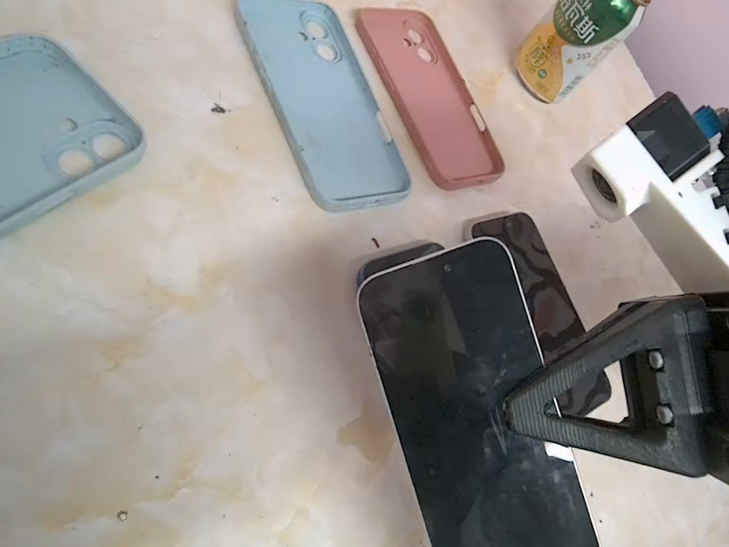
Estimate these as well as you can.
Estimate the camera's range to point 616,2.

421 mm

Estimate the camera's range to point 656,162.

214 mm

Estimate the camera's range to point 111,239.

267 mm

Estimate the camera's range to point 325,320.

299 mm

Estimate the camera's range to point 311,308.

298 mm

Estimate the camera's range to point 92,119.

288 mm

